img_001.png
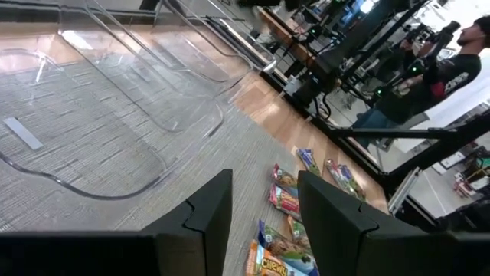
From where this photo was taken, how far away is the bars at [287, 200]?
about 376 mm
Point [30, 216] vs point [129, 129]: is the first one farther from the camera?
no
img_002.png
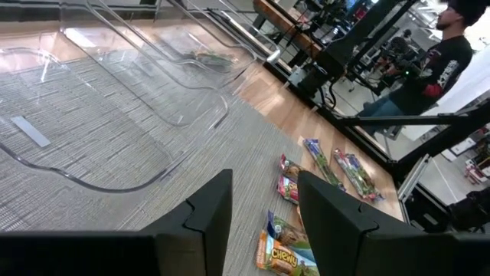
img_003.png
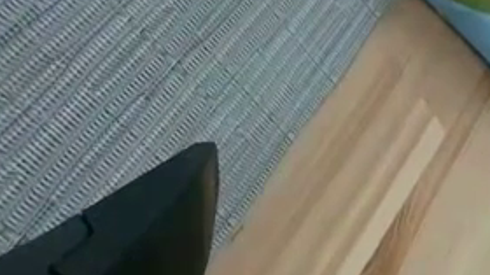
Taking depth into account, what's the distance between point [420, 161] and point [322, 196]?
about 46 mm
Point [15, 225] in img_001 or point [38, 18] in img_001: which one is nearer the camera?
point [15, 225] in img_001
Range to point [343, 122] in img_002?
about 721 mm
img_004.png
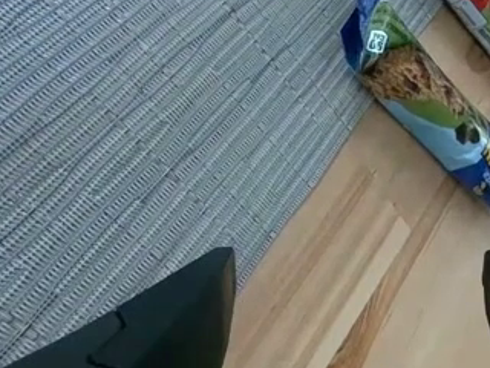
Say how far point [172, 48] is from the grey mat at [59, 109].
about 39 mm
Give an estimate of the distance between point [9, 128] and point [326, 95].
about 106 mm
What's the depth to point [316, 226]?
about 181 mm
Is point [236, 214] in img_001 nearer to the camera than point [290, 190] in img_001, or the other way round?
point [236, 214] in img_001
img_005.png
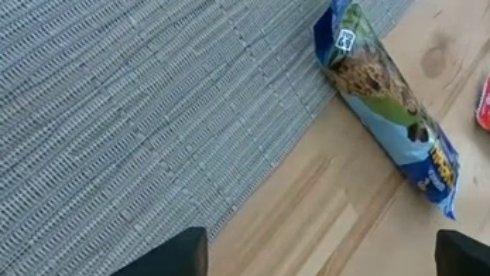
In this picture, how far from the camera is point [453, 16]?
about 273 mm
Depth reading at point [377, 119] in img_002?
about 684 mm
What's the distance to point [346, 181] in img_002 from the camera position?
about 529 mm
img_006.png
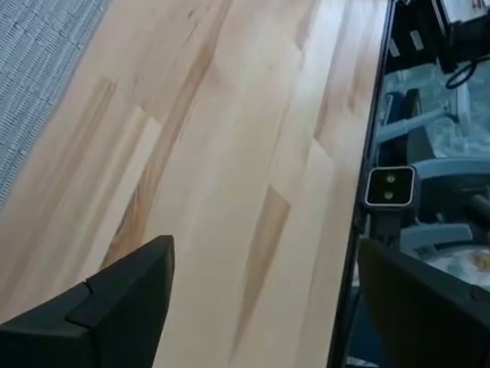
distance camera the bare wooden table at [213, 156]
about 224 mm
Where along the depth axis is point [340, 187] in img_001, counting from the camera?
about 545 mm
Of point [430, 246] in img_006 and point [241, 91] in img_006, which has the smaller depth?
point [241, 91] in img_006
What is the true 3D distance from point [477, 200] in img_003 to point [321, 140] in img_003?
about 81 mm
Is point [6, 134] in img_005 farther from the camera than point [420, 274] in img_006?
yes
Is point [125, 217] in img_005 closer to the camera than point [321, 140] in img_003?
yes
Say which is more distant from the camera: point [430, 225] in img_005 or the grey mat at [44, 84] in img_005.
point [430, 225] in img_005
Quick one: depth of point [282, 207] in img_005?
about 184 mm
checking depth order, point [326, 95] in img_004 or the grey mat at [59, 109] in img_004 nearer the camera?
the grey mat at [59, 109] in img_004
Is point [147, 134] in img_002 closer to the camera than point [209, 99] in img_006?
no
